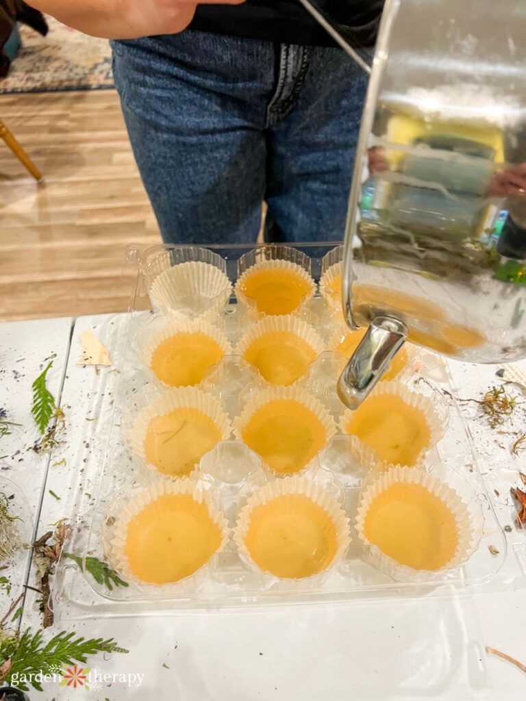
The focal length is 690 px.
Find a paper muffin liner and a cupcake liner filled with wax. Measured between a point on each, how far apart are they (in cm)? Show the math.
Paper muffin liner: at (447, 495), depth ≈ 40.3 cm
Cupcake liner filled with wax: at (168, 534), depth ≈ 40.6 cm
Difference across the image ≈ 16.5 cm
Depth difference = 40.6 - 40.3 = 0.3 cm
Total distance = sqrt(difference across the image^2 + depth difference^2) = sqrt(16.5^2 + 0.3^2) = 16.5 cm
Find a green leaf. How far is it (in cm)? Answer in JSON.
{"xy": [52, 653], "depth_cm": 35.9}
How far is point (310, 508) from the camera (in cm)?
41.6
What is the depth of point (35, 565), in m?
0.387
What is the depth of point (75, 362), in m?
0.487
